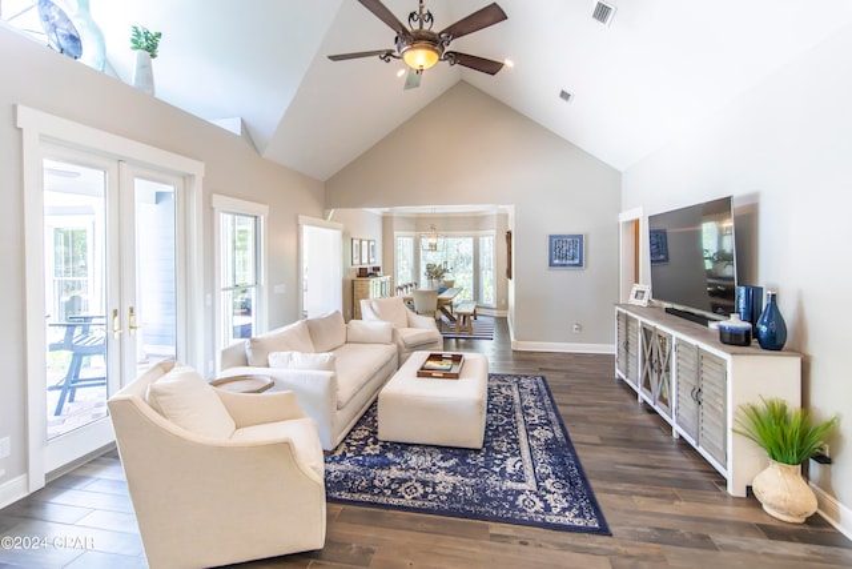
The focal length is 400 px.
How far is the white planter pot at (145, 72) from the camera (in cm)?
333.6
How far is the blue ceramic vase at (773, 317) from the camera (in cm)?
239.6
